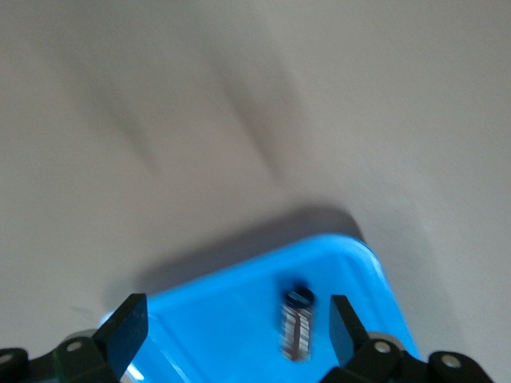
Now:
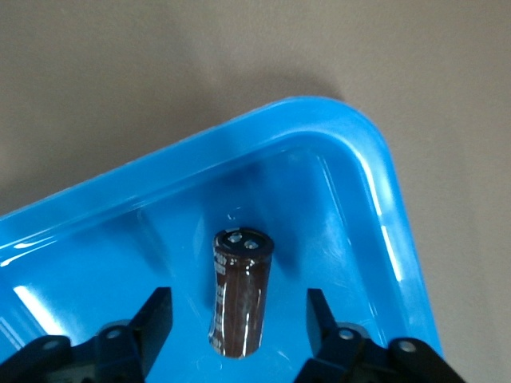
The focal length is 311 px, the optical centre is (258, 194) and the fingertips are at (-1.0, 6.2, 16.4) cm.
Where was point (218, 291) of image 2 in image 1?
[283, 324]
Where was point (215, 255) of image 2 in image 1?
[282, 306]
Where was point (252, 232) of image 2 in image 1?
[304, 290]
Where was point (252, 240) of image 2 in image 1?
[305, 297]
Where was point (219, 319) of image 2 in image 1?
[286, 340]
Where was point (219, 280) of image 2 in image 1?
[284, 319]
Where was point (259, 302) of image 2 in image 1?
[308, 329]
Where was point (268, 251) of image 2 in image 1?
[314, 304]
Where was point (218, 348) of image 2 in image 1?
[285, 356]
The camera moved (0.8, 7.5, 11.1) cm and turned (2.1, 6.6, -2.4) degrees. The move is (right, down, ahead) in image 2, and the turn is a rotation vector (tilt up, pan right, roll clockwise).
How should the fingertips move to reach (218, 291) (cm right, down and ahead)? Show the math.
Match in image 1: (283, 324)
Lens distortion: small
With the camera's turn undone = (283, 324) rotated by (-2.1, -6.6, 2.4) degrees = (241, 338)
Shift in y = 338 - 291 = 47 px
Pixels from centre = 338 - 194 = 144 px
Depth = (focal length * move down - pixels from centre * move ahead) / shift = (311 * 7.5 - 144 * 11.1) / 47 = (2332.5 - 1598.4) / 47 = 734.1 / 47 = 15.6 cm
Right of the camera = (x - centre x) * depth / focal length = (218 - 258) * 15.6 / 311 = -2.0 cm
Down from the camera = (y - centre y) * depth / focal length = (291 - 194) * 15.6 / 311 = 4.9 cm
Offset = (right, down, depth) - fingertips = (-2.0, 4.9, 15.6) - (-1.0, 6.2, 16.4) = (-1.0, -1.3, -0.8) cm
Between the fingers? maybe
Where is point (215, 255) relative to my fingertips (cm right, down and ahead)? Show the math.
Match in image 1: (282, 306)
Lens distortion: small
With the camera's turn undone = (282, 306) rotated by (-2.1, -6.6, 2.4) degrees = (241, 319)
Shift in y = 319 - 255 = 64 px
Pixels from centre = 319 - 194 = 125 px
Depth = (focal length * move down - pixels from centre * move ahead) / shift = (311 * 7.5 - 125 * 11.1) / 64 = (2332.5 - 1387.5) / 64 = 945 / 64 = 14.8 cm
Right of the camera = (x - centre x) * depth / focal length = (215 - 258) * 14.8 / 311 = -2.0 cm
Down from the camera = (y - centre y) * depth / focal length = (255 - 194) * 14.8 / 311 = 2.9 cm
Offset = (right, down, depth) - fingertips = (-2.0, 2.9, 14.8) - (-1.0, 6.2, 16.4) = (-1.0, -3.3, -1.6) cm
Between the fingers? no
